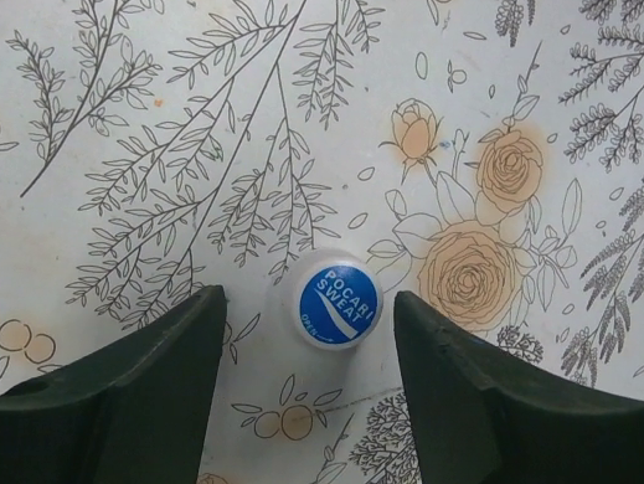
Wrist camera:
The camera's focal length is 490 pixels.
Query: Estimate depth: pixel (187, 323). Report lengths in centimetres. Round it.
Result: About 11 centimetres from the camera.
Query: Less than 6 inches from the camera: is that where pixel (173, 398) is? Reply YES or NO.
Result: YES.
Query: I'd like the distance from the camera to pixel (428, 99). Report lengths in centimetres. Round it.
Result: I'd say 16 centimetres.
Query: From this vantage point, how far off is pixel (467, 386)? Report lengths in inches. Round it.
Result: It's 3 inches away.
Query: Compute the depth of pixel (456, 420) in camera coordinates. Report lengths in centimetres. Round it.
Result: It's 9 centimetres away.
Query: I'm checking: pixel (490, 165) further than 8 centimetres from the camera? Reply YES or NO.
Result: YES.
